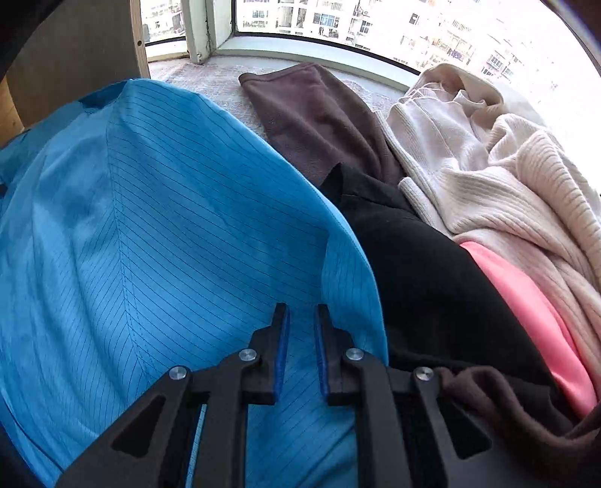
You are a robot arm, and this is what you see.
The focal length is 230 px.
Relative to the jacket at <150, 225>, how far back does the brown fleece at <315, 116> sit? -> ~2.7 in
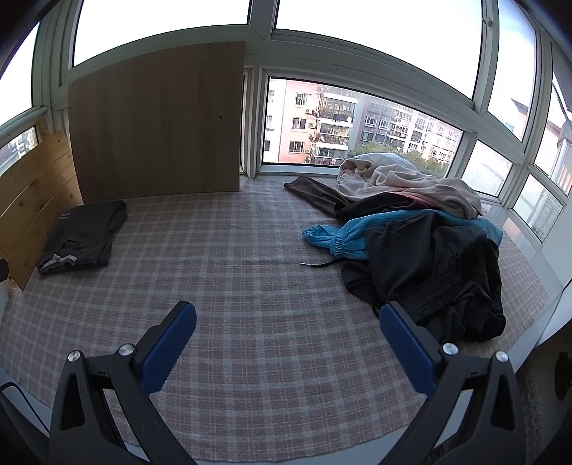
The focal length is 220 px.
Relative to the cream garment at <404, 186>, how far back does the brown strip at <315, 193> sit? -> ~6.2 in
